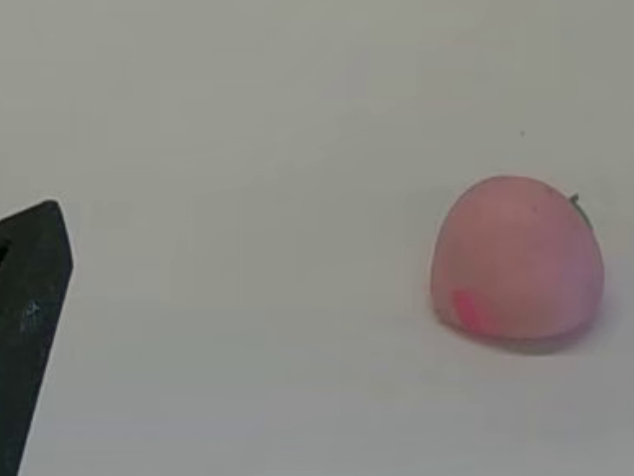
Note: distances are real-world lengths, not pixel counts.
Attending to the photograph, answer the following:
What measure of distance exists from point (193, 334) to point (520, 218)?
13.6cm

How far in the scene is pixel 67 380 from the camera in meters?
0.41

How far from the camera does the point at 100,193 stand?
0.50 metres

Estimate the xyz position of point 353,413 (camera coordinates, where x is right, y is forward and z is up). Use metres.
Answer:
(0.014, 0.378, -0.063)

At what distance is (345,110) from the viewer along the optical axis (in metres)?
0.54

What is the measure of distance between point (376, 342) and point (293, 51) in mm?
235

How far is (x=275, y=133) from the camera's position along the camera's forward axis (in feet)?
1.73

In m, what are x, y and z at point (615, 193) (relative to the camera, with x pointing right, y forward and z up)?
(0.133, 0.465, 0.019)

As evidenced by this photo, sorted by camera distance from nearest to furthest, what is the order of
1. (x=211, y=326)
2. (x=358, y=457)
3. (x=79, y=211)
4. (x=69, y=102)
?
(x=358, y=457) → (x=211, y=326) → (x=79, y=211) → (x=69, y=102)

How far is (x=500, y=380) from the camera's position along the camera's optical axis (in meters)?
0.38

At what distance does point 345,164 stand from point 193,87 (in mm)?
114

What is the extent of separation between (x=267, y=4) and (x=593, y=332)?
0.33m

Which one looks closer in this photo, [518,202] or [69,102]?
[518,202]

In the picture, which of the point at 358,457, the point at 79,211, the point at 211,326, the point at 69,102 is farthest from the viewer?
the point at 69,102

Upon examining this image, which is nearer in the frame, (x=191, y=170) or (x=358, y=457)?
(x=358, y=457)

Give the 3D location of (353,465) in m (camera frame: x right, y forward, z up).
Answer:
(0.013, 0.360, -0.078)

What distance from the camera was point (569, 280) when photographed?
0.38m

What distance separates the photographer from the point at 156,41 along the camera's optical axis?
61.2 cm

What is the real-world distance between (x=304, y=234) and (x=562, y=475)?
16.5 centimetres

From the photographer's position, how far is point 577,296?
38.4 centimetres

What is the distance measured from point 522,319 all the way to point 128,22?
1.140 feet

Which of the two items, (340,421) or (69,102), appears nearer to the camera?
(340,421)

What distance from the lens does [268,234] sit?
0.47 metres
